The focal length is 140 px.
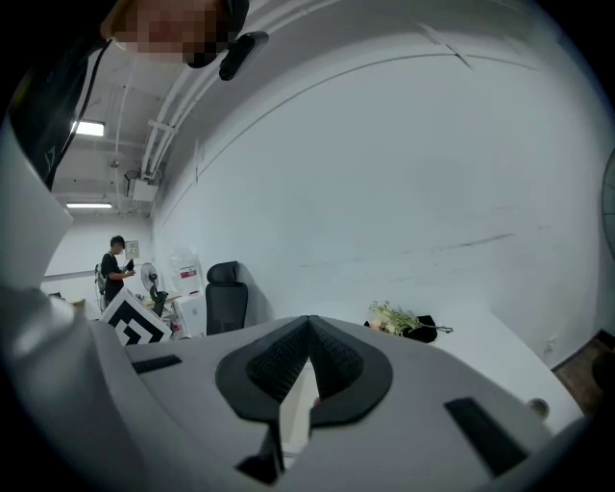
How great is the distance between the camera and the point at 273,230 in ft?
2.76

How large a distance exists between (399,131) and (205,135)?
2094mm

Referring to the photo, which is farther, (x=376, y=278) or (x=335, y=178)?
(x=335, y=178)

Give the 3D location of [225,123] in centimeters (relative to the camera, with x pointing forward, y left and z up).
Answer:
(111.8, 86.5, 123.6)

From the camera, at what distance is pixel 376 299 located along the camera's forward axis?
22.94 inches

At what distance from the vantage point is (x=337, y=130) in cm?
63.3

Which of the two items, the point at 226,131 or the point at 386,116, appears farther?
the point at 226,131

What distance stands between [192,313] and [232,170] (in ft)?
4.82

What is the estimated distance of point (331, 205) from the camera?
673 mm

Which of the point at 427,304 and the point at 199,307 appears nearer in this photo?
the point at 427,304

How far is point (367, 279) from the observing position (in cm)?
60.3

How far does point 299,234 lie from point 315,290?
30.3cm

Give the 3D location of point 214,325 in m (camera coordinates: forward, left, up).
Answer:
(0.929, 0.740, -0.646)

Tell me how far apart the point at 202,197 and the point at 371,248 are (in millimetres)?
1642

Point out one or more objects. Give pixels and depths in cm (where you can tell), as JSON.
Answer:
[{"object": "fan", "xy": [150, 282]}, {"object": "black chair", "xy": [226, 294], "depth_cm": 93.4}, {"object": "person", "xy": [117, 269]}, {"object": "black bag", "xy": [421, 331], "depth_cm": 40.1}, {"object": "white wall", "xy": [405, 162], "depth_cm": 50.6}]

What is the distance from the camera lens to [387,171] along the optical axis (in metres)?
0.54

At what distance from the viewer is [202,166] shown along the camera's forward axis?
1.30 meters

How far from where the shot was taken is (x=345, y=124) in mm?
612
